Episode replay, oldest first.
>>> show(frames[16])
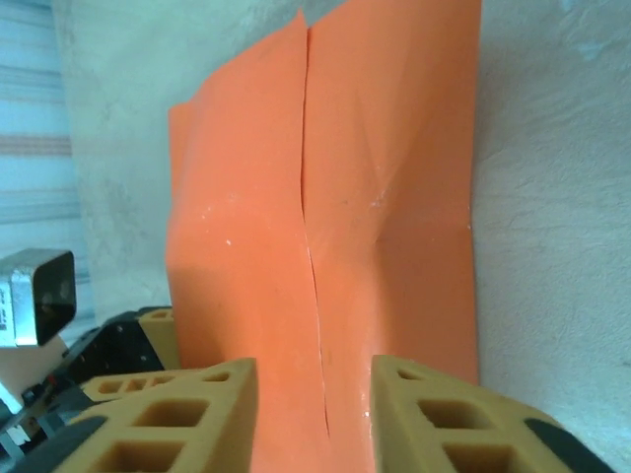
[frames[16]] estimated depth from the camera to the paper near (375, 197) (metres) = 0.132
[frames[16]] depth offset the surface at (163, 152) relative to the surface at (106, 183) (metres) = -0.142
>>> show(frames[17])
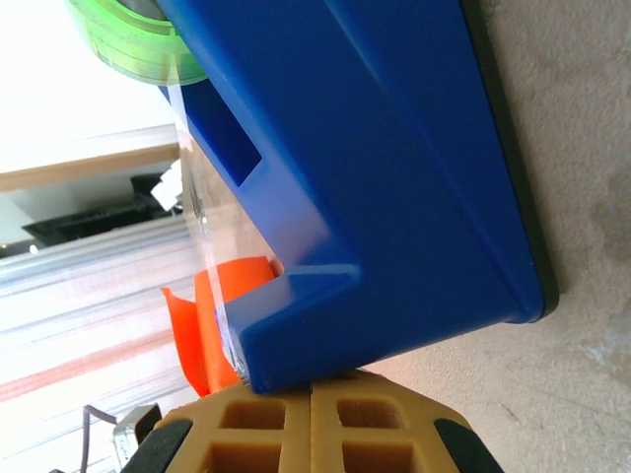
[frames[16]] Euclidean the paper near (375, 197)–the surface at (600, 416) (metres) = 0.114
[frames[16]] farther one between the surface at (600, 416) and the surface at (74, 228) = surface at (74, 228)
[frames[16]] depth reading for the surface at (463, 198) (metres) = 0.156
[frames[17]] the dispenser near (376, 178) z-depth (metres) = 0.072
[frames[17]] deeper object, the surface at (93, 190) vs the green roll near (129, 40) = surface at (93, 190)
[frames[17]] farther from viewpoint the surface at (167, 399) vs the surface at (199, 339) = surface at (167, 399)
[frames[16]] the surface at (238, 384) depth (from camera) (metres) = 0.076
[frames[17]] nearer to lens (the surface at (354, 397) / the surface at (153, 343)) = surface at (354, 397)
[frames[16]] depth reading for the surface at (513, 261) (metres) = 0.153
